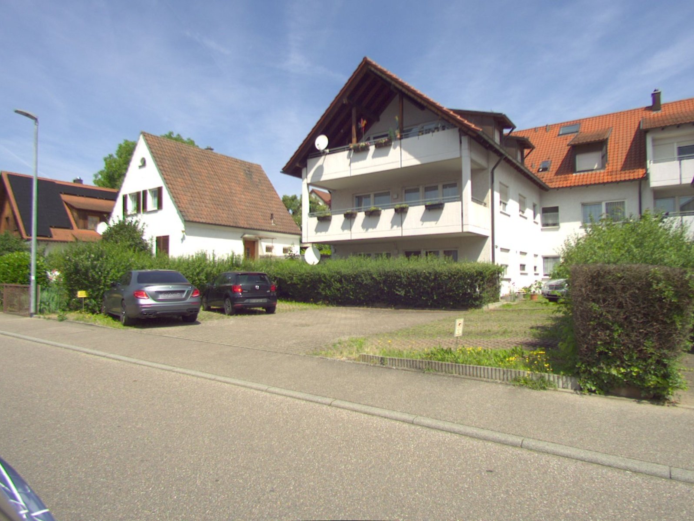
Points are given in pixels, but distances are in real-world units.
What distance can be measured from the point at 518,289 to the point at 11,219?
3980 cm

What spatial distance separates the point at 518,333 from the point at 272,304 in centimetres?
774

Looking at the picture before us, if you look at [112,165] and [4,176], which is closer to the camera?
[4,176]

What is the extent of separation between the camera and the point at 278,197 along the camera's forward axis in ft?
103

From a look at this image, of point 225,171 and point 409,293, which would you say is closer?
point 409,293

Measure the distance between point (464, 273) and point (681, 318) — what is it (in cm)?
1017

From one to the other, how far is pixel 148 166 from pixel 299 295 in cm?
1233

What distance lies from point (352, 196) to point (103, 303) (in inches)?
473

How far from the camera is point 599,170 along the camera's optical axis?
24.0m

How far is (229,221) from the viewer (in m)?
25.0

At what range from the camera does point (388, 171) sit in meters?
17.7

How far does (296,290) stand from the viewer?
795 inches

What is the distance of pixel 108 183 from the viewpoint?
4425 centimetres

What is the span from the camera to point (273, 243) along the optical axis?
27872 millimetres

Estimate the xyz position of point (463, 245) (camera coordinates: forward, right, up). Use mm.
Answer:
(18090, 4884, 598)

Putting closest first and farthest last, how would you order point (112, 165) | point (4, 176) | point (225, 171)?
point (225, 171) < point (4, 176) < point (112, 165)

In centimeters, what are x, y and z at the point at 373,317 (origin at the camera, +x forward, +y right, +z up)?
(1390, 86, -178)

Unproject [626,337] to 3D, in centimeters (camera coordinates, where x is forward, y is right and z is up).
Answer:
(445, 288, -77)

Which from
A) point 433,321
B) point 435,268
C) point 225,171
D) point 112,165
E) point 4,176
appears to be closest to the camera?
point 433,321

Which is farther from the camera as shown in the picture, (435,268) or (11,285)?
(11,285)

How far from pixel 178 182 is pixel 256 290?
13.2 meters

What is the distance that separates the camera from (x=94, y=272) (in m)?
13.9

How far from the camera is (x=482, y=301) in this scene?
14720mm
